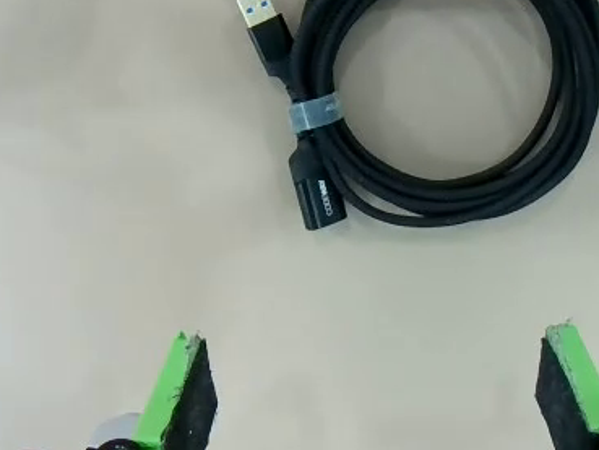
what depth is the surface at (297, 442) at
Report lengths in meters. 0.294 meters.
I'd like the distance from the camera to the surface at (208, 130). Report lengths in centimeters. 24.6 centimeters.
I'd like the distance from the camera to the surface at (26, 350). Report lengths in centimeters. 30.2 centimeters.
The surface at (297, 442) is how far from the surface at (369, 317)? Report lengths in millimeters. 84 millimeters.
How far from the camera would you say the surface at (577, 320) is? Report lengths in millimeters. 251 millimeters.
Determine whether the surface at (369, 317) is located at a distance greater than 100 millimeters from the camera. Yes.
